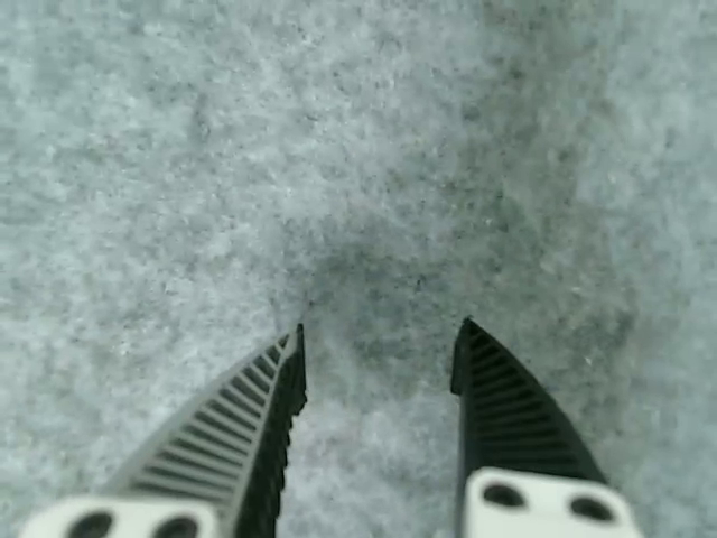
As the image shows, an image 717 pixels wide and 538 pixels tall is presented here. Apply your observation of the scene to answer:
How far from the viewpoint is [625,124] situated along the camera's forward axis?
0.461 ft

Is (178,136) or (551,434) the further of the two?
(178,136)

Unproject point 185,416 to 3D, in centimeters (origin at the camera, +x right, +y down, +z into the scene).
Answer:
(-3.2, 2.7, 9.3)

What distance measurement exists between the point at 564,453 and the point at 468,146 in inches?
3.26

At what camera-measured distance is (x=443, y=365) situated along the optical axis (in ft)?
0.458

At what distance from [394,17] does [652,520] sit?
16.0 cm

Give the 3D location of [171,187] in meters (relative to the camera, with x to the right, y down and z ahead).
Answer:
(-0.048, -0.021, 0.131)

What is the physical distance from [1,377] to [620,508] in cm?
14.2

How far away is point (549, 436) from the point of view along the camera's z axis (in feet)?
0.291

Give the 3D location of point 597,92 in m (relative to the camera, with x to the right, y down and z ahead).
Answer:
(0.066, -0.048, 0.139)

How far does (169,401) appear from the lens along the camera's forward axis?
0.134m

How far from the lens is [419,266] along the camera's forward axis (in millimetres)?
138

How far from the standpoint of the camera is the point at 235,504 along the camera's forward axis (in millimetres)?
75

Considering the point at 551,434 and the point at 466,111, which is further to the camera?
the point at 466,111

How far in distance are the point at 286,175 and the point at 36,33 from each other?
7.2cm

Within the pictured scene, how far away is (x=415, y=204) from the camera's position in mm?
137

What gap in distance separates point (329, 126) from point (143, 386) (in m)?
0.084

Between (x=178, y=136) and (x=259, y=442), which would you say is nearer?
(x=259, y=442)

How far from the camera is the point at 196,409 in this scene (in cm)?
9.5

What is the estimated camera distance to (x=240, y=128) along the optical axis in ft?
0.433

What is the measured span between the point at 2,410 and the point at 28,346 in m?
0.018
